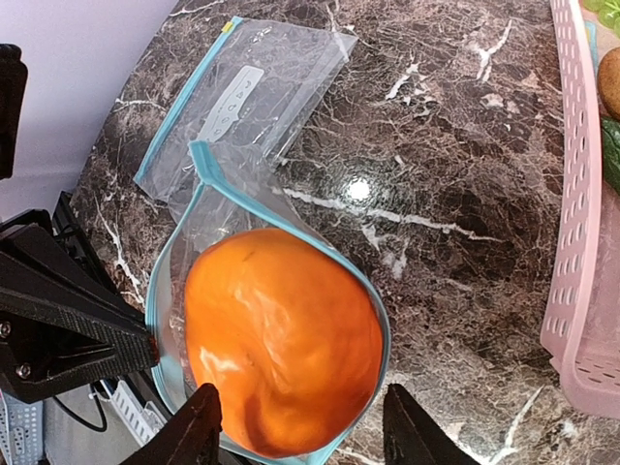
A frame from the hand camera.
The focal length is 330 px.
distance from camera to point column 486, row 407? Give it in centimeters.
around 16 centimetres

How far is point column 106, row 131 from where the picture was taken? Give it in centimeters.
around 43 centimetres

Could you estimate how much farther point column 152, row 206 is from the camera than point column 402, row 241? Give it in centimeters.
around 13 centimetres

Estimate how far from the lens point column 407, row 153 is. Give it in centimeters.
around 22 centimetres

